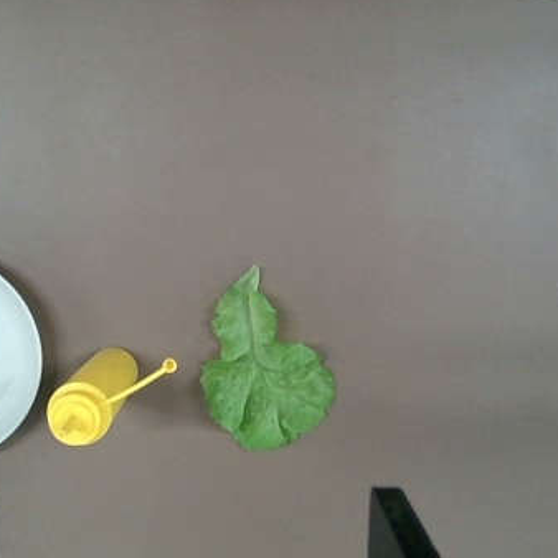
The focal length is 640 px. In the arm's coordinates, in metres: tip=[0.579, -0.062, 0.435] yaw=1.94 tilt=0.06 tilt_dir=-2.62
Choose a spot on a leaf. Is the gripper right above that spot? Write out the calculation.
Leaf: pixel (268, 387)
Going straight down, the gripper lands at: (218, 307)
Gap right in the picture: about 0.045 m
Gap up in the picture: about -0.075 m
Picture right, in the arm's axes = (cos(yaw), sin(yaw)) = (cos(1.94), sin(1.94)) = (-0.361, 0.933)
Picture up, in the arm's axes = (-sin(yaw), cos(yaw)) = (-0.933, -0.361)
Move = gap right * picture right + gap up * picture up = 0.045 * (-0.361, 0.933) + (-0.075) * (-0.933, -0.361) = (0.054, 0.069) m
New position = tip + move = (0.579, -0.062) + (0.054, 0.069) = (0.633, 0.007) m
Length of the move = sqrt(0.054^2 + 0.069^2) = 0.088 m
Lined up (within 0.02 m)? 0.088 >= 0.02, so no
